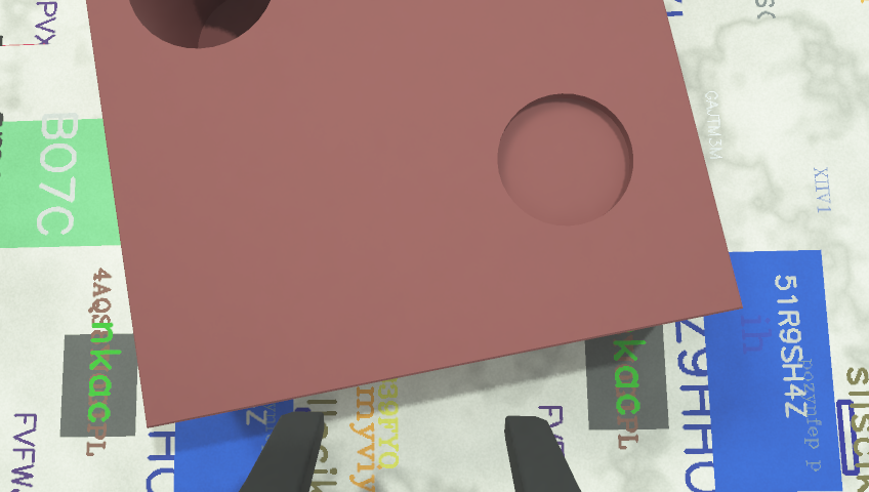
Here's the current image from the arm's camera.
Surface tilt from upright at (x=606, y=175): 90 degrees
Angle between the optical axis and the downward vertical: 6 degrees
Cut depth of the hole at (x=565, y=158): 3 mm
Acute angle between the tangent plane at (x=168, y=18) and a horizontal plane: 90 degrees
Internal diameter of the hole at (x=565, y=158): 34 mm
